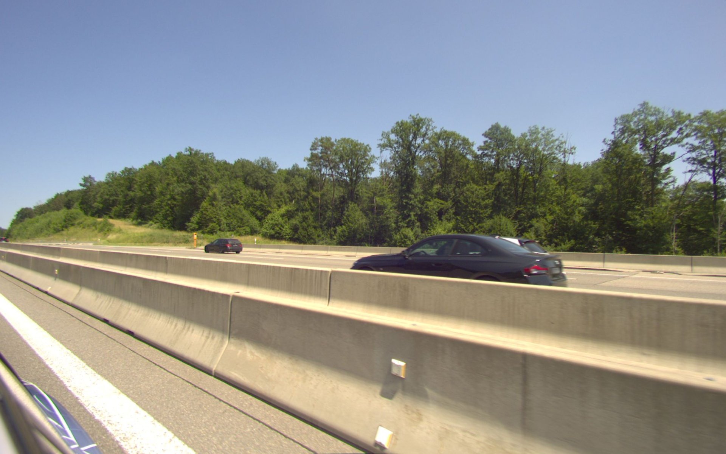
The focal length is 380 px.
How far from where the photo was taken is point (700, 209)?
150 feet

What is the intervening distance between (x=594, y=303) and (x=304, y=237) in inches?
2638

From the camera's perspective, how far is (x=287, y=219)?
7380 centimetres

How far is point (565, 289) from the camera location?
11.9 ft

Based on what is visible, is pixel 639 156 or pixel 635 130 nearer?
pixel 635 130

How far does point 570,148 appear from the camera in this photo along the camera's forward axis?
177 feet

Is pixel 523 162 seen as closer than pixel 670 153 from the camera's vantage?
No

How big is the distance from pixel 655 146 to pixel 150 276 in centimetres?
5217

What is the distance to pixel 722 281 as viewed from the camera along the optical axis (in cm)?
470

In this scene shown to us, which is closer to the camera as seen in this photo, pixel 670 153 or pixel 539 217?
pixel 670 153

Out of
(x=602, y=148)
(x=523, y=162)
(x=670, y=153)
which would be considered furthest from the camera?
(x=523, y=162)

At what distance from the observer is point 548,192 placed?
57341 mm

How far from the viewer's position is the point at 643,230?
4251 centimetres

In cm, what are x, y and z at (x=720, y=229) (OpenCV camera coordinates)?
(4084, 37, 4236)

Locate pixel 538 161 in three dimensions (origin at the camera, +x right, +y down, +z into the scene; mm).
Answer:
(27086, -9364, 56385)

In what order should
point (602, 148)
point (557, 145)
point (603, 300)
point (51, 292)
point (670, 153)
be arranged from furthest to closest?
1. point (557, 145)
2. point (602, 148)
3. point (670, 153)
4. point (51, 292)
5. point (603, 300)

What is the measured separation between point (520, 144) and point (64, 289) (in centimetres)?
5736

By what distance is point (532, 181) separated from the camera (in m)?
63.6

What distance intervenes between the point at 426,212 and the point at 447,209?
5.19 metres

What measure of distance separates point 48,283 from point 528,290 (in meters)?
11.4

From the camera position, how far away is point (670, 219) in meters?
41.0

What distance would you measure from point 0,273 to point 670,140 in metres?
57.3

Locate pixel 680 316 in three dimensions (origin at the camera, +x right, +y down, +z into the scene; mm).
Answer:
(2660, 724, 3110)
